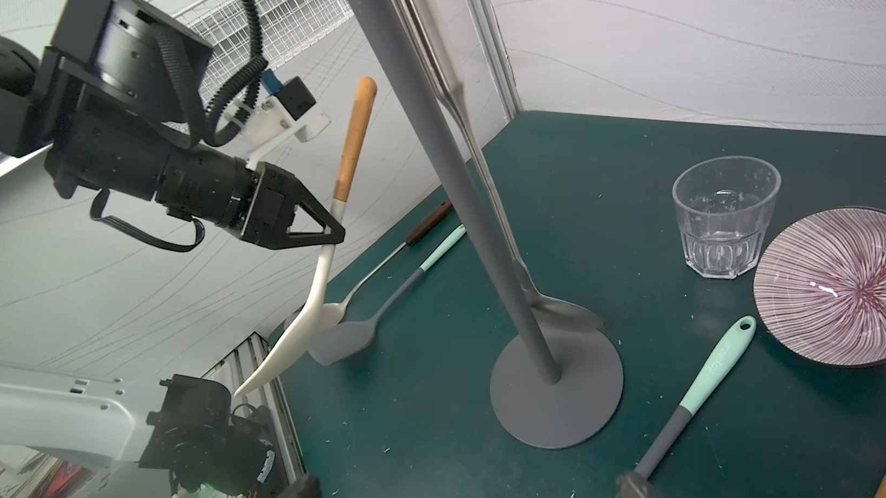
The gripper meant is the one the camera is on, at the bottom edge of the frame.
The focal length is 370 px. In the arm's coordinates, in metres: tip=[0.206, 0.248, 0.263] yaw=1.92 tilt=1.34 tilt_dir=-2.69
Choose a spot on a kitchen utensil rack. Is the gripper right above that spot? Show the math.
Kitchen utensil rack: pixel (465, 196)
Spot straight below the gripper: below the picture
Error right in the picture ≈ -0.006 m
Error up in the picture ≈ 0.174 m
Picture right, in the arm's axes = (cos(yaw), sin(yaw)) = (cos(1.92), sin(1.92)) = (-0.342, 0.940)
Picture up, in the arm's axes = (-sin(yaw), cos(yaw)) = (-0.940, -0.342)
Move = error right · picture right + error up · picture up = -0.006 · (-0.342, 0.940) + 0.174 · (-0.940, -0.342) = (-0.162, -0.065) m
New position = tip + move = (0.206, 0.248) + (-0.162, -0.065) = (0.044, 0.183) m
Length of the move = √((-0.162)² + (-0.065)²) = 0.175 m
Lined up (within 0.02 m)? 0.175 ≥ 0.02, so no
